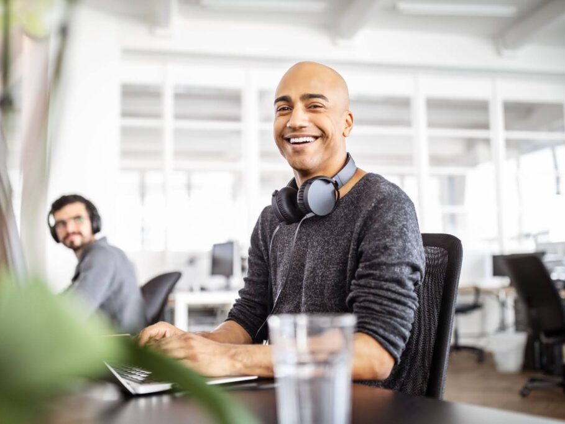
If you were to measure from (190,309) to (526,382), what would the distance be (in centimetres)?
339

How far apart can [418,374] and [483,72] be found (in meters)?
6.79

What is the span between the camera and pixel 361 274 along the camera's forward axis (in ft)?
3.49

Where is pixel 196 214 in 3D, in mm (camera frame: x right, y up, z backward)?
(-991, -25, -6713)

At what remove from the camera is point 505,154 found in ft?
24.3

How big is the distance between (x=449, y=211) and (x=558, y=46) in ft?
7.89

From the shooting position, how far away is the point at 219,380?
0.82 m

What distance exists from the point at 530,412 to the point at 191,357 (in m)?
3.25

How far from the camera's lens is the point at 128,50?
20.6 feet

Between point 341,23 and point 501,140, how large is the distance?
255 cm

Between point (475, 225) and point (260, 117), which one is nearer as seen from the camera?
point (475, 225)

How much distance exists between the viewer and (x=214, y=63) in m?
6.61

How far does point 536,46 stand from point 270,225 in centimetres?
678

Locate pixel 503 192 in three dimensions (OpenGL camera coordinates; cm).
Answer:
(269, 24, -723)

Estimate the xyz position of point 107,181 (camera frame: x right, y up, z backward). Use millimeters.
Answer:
(-1789, 314, -5955)

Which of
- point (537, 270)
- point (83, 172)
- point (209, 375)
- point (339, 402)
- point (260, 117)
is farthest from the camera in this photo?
point (260, 117)

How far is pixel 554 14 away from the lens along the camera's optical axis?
20.0 feet

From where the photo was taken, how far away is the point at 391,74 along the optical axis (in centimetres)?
707

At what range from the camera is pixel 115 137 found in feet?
19.9

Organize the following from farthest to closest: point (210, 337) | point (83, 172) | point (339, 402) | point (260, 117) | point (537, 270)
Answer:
point (260, 117) > point (83, 172) > point (537, 270) > point (210, 337) > point (339, 402)

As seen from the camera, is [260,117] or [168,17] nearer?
[168,17]

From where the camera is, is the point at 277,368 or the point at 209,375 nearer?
the point at 277,368

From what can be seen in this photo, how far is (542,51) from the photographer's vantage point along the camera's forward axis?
7.21 metres
